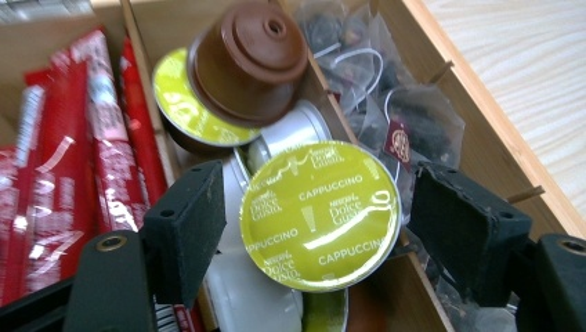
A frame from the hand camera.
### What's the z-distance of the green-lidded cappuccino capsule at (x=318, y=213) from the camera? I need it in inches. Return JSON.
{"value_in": 3.4}

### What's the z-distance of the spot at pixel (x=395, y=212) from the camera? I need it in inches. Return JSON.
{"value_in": 3.3}

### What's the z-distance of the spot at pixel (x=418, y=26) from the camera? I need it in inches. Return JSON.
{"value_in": 6.3}

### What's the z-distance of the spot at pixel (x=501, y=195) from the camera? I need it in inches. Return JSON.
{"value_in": 5.5}

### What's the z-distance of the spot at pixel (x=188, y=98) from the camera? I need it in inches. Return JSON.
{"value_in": 5.1}

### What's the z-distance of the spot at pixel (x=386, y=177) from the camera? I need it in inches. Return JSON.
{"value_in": 3.5}

